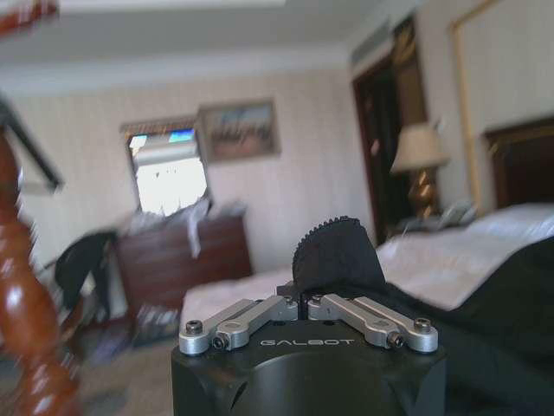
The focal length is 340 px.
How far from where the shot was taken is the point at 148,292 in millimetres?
2986

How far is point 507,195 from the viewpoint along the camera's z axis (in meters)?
2.226

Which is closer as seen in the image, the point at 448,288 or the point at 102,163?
the point at 448,288

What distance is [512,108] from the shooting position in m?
2.138

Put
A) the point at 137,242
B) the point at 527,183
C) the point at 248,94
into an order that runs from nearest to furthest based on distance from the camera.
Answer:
the point at 527,183
the point at 137,242
the point at 248,94

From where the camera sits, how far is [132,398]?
200.7 cm

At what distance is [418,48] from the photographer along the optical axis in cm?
280.6

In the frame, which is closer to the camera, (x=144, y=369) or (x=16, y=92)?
(x=144, y=369)

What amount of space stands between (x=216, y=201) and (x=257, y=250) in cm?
68.3

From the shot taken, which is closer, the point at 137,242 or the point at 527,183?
the point at 527,183

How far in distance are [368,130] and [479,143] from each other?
5.180 ft

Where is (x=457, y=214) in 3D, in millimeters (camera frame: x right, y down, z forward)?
(1263, 12, 2408)

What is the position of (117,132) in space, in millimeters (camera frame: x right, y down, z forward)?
(-1577, -785, 3311)

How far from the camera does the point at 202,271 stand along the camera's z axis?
3094 millimetres

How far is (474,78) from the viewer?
2.354 meters

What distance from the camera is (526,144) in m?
2.037

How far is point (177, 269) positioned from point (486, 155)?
2.606 meters

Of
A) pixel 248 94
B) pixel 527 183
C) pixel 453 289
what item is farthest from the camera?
pixel 248 94

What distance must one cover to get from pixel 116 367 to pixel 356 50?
372.5 centimetres

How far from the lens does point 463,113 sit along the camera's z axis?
249.2cm

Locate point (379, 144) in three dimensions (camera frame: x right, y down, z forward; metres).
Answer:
(1.138, -0.775, 3.863)

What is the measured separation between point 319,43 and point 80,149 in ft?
8.831

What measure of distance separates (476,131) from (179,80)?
8.981 feet
